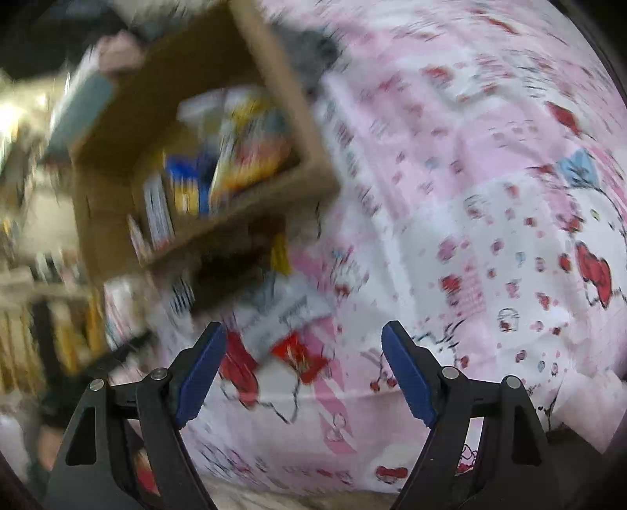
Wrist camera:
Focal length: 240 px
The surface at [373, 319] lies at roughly 16.2 centimeters from the camera.
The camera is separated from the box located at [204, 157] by 17.8 centimeters.
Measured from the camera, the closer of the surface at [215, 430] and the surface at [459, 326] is the surface at [459, 326].
